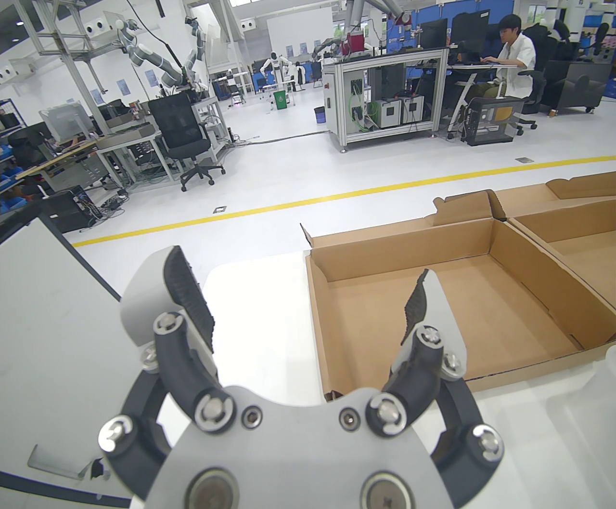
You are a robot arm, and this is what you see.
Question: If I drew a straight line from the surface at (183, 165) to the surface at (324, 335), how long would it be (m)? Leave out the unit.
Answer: 3.94

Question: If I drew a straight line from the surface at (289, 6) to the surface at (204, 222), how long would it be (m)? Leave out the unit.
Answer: 5.91

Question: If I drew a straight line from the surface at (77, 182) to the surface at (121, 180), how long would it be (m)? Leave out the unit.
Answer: 0.67

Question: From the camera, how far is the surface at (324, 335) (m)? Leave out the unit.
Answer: 0.26

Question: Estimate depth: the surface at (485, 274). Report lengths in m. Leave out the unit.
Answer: 0.36

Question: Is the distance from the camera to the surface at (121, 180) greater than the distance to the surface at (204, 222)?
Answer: yes

